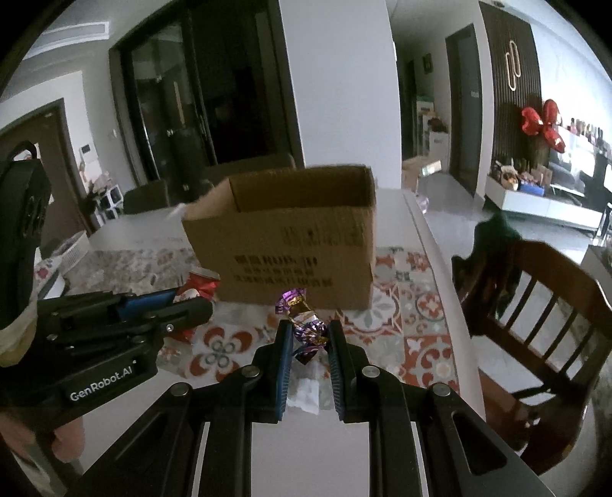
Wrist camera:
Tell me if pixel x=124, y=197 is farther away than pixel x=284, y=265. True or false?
True.
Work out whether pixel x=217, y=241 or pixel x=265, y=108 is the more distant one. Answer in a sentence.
Of pixel x=217, y=241 and pixel x=265, y=108, the one sitting further away is pixel x=265, y=108.
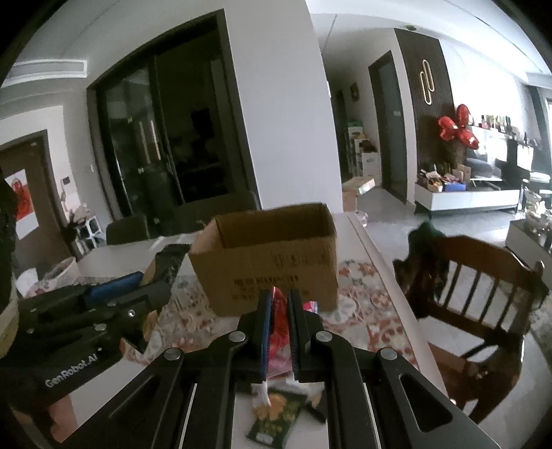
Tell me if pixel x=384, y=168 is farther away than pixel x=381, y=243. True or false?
True.
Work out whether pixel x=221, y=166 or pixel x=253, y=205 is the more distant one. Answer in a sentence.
Of pixel x=221, y=166 and pixel x=253, y=205, the one sitting further away is pixel x=221, y=166.
